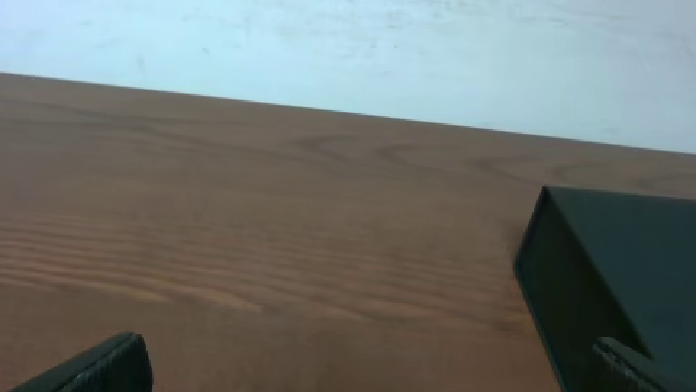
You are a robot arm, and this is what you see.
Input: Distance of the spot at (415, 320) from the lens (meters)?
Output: 0.331
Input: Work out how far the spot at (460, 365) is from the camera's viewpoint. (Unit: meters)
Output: 0.302
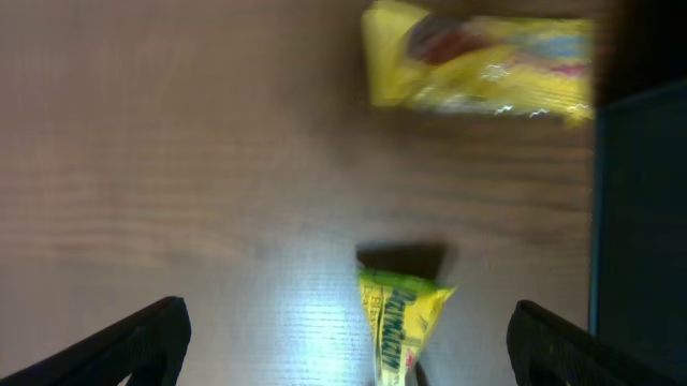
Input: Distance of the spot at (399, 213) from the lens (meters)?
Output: 0.207
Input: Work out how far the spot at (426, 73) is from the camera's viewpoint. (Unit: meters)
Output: 0.174
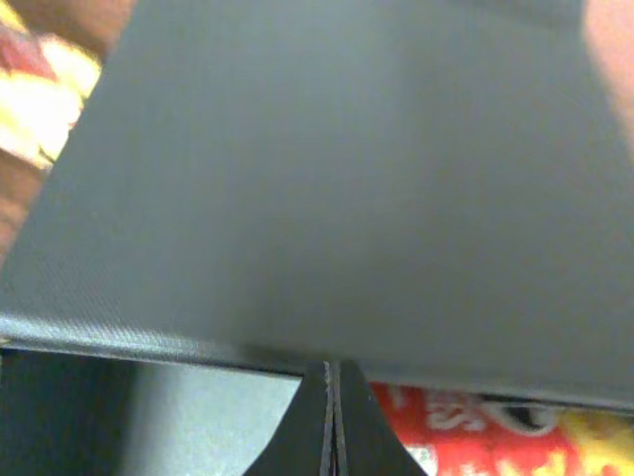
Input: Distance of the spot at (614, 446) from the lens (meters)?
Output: 0.133
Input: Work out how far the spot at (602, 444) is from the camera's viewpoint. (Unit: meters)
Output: 0.132
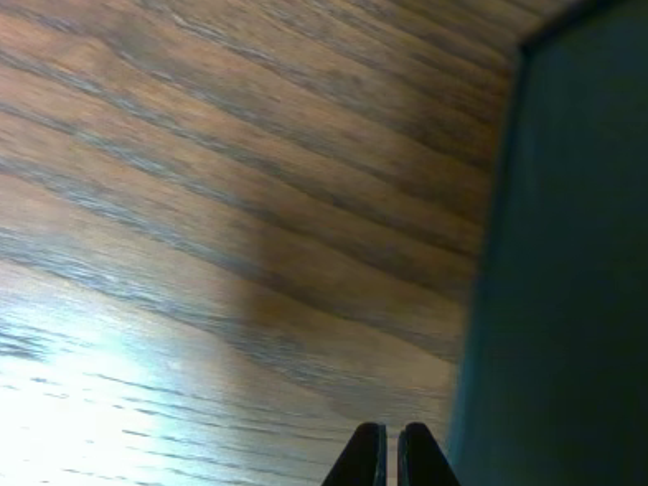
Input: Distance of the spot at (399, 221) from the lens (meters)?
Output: 0.132
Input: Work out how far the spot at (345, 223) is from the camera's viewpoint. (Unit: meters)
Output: 0.130
